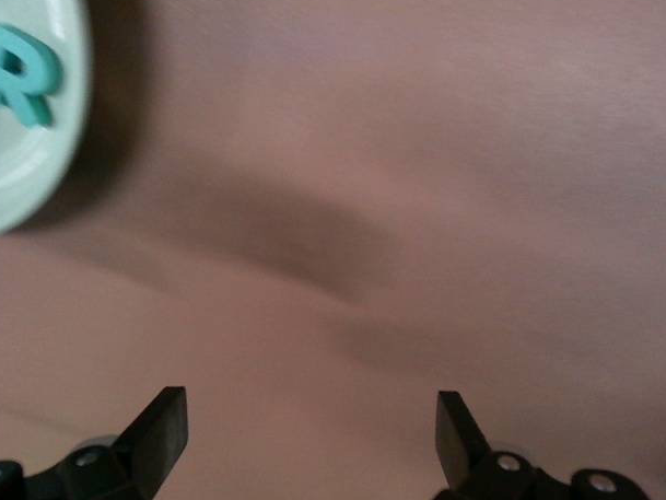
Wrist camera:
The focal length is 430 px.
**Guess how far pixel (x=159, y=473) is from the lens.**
Approximately 5.1 in

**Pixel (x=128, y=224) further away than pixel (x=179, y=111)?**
Yes

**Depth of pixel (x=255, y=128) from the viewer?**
Approximately 7.2 in

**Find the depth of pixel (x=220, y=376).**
Approximately 9.8 in

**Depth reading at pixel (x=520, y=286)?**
Approximately 8.0 in

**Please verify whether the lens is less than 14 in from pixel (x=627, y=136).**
Yes

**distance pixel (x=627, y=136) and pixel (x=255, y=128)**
Approximately 6.0 in

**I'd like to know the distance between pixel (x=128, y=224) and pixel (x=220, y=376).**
Approximately 4.0 in

